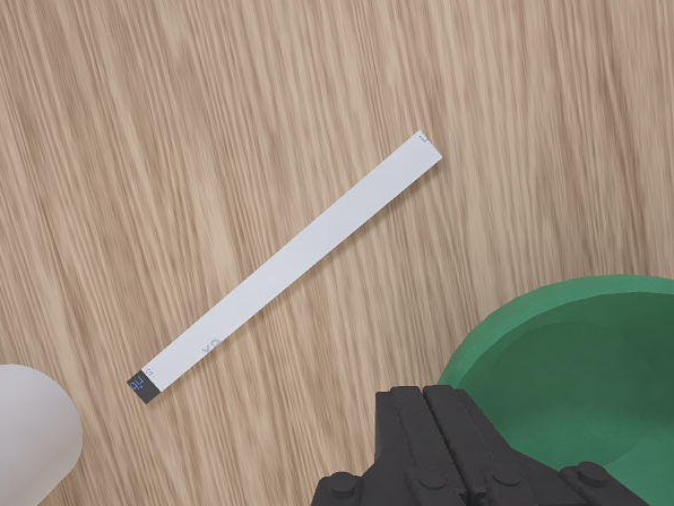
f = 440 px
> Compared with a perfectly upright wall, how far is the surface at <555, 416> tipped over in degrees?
90
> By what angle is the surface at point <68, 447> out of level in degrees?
89
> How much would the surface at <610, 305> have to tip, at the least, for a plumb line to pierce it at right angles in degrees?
48
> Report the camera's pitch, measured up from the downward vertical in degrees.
13
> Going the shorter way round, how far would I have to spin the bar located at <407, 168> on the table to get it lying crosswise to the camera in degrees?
41
